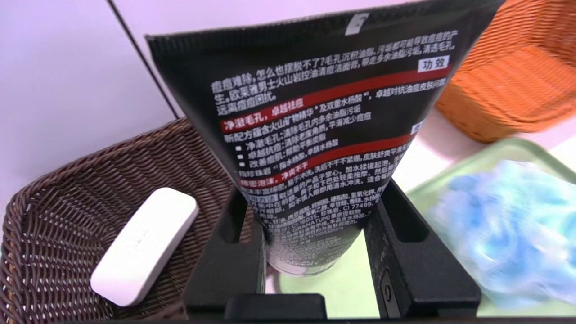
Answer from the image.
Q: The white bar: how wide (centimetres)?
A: The width of the white bar is 6.3 cm.
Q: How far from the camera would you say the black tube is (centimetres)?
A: The camera sees the black tube at a depth of 7.6 cm.
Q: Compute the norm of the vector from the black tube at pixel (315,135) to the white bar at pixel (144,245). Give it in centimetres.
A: As the crow flies, the black tube to the white bar is 29.3 cm.
